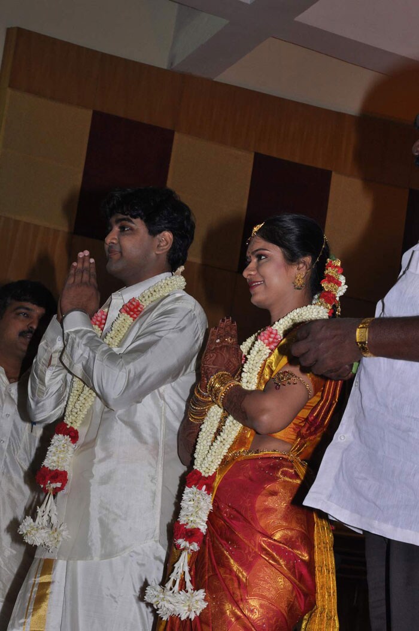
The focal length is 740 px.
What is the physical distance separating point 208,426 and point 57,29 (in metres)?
4.23

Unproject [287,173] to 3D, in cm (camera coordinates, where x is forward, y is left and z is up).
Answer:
(608, -64, 117)

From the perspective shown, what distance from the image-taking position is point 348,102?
6.30 metres

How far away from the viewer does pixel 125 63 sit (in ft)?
18.6

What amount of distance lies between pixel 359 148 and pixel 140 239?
145 inches

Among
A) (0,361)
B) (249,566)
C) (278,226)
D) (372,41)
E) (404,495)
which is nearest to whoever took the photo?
(404,495)

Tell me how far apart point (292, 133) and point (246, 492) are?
436cm

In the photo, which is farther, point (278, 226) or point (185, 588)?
point (278, 226)

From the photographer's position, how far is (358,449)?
171cm

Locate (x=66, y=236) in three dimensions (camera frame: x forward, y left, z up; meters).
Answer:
(5.55, 1.07, 0.59)

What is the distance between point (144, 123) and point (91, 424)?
3.60 meters

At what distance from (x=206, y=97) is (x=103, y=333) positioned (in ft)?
11.2

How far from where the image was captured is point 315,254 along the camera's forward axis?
2619 millimetres

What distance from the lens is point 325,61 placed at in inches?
245

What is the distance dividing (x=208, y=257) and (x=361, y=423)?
420cm

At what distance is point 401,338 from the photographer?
5.15ft

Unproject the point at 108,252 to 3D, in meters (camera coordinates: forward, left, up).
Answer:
(3.07, 0.42, 0.26)

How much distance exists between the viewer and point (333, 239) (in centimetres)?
614

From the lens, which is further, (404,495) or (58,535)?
(58,535)

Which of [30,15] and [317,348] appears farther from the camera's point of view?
[30,15]

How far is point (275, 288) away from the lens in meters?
2.57

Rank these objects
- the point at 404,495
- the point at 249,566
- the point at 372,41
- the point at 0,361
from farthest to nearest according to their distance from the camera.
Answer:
1. the point at 372,41
2. the point at 0,361
3. the point at 249,566
4. the point at 404,495

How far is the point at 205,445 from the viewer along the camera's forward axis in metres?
2.38
